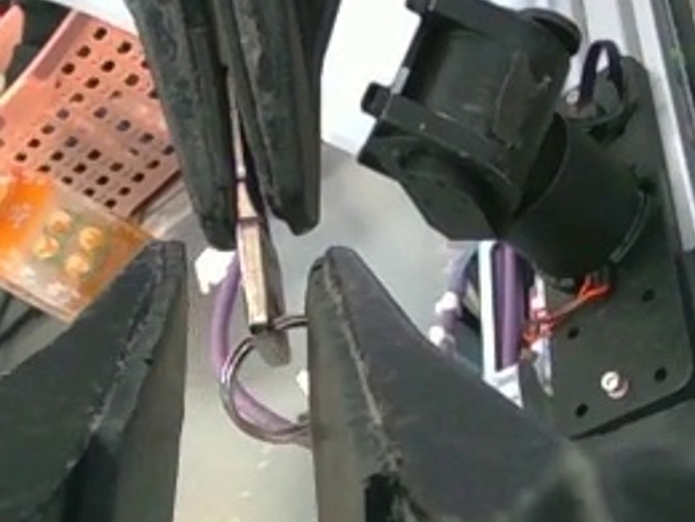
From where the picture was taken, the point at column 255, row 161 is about 15.2 cm away.
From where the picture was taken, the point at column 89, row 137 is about 95.2 cm away.
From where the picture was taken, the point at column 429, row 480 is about 7.5 cm away.
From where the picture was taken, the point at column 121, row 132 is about 94.8 cm away.
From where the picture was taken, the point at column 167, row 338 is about 11.3 cm away.
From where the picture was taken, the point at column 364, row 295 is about 11.9 cm away.
